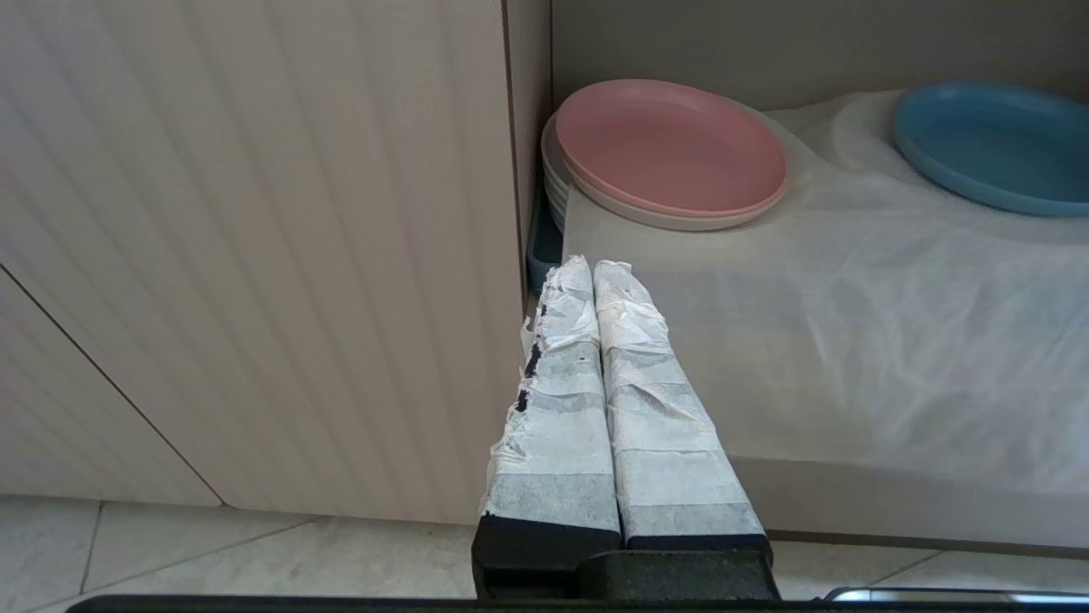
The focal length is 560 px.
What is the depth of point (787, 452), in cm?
54.4
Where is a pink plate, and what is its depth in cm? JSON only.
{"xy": [668, 145], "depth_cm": 51.5}
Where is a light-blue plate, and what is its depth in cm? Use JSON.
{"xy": [987, 145], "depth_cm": 52.2}
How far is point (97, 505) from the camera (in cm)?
82.0
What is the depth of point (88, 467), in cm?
69.6
